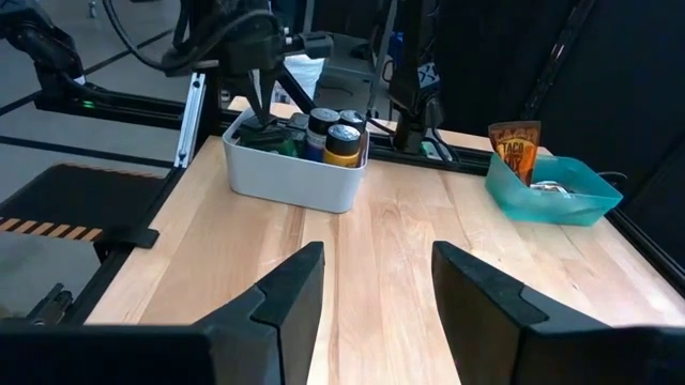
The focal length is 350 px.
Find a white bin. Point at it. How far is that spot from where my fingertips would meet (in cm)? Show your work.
Where the fingertips would meet: pixel (378, 253), depth ≈ 10.9 cm
White bin: pixel (279, 178), depth ≈ 46.2 cm
Ahead = object depth − fingertip depth = 46.2 − 10.9 = 35.3 cm
Right of the fingertips ≈ -9.8 cm
Down from the fingertips ≈ -4.0 cm
Distance = √(ahead² + right² + down²) = √(35.3² + (-9.8)² + (-4.0)²) = 36.9 cm
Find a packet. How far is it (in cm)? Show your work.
Pixel: (515, 135)
Edge pixels: (493, 147), (535, 153)
Apparent size = √((535 − 493)² + (153 − 147)²) = 42 px
Physical size ≈ 6.7 cm
Distance from the camera = focal length × physical size ÷ apparent size = 350 × 6.7 ÷ 42 = 55.8 cm
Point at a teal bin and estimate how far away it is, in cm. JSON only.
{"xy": [531, 204], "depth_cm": 54.8}
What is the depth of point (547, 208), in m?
0.55
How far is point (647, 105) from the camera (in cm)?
117.5
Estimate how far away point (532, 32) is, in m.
1.17
